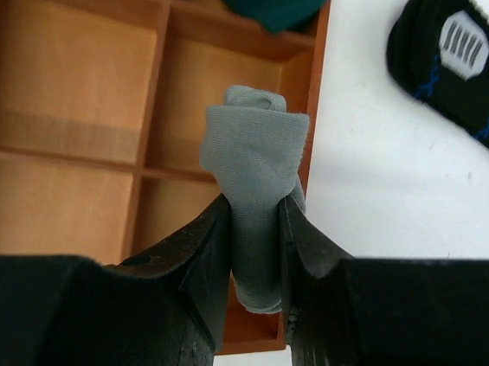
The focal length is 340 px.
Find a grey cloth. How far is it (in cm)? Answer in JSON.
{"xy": [253, 145], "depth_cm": 11.5}
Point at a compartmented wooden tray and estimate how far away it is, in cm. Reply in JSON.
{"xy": [106, 67], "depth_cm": 18.9}
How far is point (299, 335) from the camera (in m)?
0.061
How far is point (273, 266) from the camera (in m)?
0.128
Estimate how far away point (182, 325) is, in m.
0.066
